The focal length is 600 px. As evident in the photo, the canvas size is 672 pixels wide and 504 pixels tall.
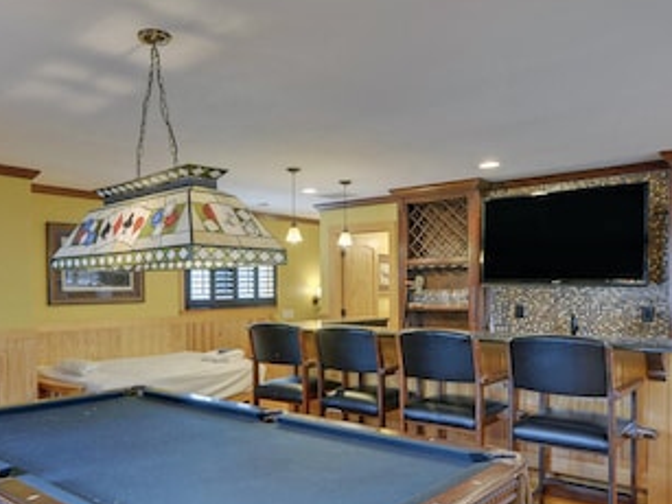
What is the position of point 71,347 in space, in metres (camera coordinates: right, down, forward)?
(-2.65, 0.96, 5.83)

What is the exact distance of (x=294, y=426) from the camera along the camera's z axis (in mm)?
2475

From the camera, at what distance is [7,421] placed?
254cm

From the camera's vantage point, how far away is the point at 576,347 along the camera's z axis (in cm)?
284

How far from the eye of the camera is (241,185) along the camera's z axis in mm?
5746

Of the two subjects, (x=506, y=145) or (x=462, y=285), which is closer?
(x=506, y=145)

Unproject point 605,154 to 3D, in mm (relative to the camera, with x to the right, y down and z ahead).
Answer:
(2032, -721, 4784)

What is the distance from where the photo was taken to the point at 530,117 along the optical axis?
3700 millimetres

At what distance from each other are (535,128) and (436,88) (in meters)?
1.12

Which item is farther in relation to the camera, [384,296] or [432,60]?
[384,296]

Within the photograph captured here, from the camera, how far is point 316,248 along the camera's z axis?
895 cm

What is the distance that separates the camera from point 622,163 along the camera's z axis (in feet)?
16.8

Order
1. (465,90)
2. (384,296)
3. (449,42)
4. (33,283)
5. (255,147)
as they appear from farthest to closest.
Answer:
1. (384,296)
2. (33,283)
3. (255,147)
4. (465,90)
5. (449,42)

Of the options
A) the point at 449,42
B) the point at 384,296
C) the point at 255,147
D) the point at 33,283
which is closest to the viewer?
the point at 449,42

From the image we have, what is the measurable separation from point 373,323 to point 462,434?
2.82 m

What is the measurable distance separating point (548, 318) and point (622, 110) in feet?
8.06

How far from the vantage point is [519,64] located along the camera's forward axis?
283cm

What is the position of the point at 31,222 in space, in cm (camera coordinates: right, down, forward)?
(-271, -25, 525)

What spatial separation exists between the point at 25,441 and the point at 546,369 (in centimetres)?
234

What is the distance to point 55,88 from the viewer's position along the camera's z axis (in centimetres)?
297

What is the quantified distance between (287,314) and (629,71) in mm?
5999

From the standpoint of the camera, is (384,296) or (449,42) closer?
(449,42)

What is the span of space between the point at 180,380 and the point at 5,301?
5.05 ft
